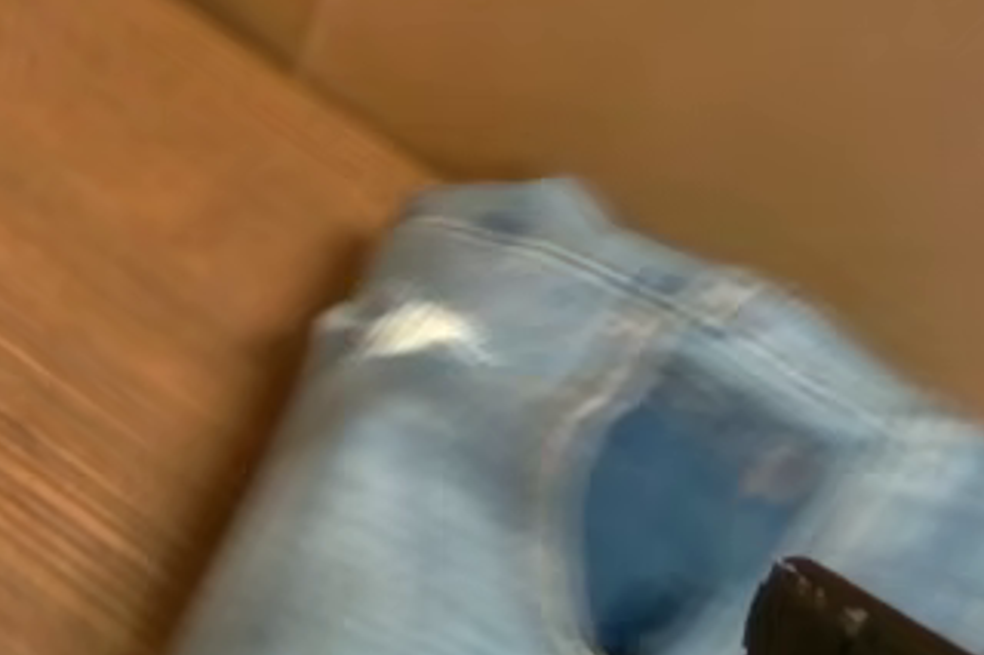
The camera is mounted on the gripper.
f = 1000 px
Query: Sideways move to line up with the denim, please. Give it in mm.
Result: 58 mm to the right
Query: Would moving the gripper 90 mm in its pointing direction leave it still before the denim?
Result: yes
